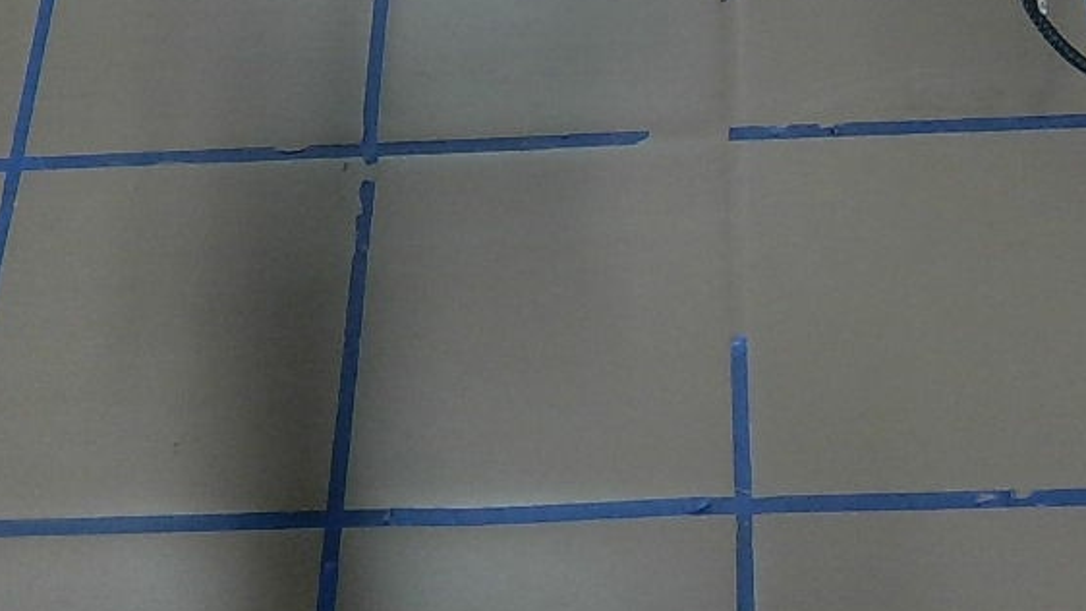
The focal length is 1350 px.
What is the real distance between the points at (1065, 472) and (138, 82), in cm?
65.9
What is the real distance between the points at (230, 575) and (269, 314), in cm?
15.9
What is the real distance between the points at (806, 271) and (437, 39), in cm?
30.2
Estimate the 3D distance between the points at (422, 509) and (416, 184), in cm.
20.9
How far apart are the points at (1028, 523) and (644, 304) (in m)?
0.261
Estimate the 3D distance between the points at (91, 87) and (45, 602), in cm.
33.9
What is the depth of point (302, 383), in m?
0.830
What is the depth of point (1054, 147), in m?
0.867
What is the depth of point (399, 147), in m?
0.895
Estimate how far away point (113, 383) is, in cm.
83.5
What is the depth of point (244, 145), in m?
0.900
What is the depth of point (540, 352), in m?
0.832
